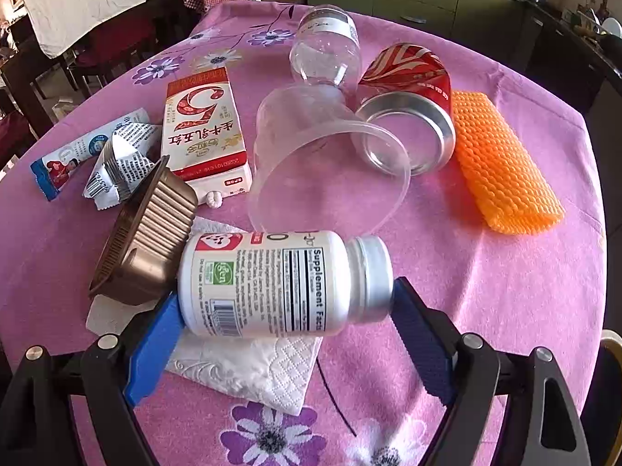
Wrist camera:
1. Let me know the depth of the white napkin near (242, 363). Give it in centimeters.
11.8
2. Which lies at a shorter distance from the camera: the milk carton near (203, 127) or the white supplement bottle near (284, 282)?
white supplement bottle
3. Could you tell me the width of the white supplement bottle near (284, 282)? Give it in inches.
1.6
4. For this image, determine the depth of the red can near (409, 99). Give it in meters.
0.133
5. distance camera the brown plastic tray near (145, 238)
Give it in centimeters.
9.7
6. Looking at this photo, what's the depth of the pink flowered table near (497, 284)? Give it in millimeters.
131
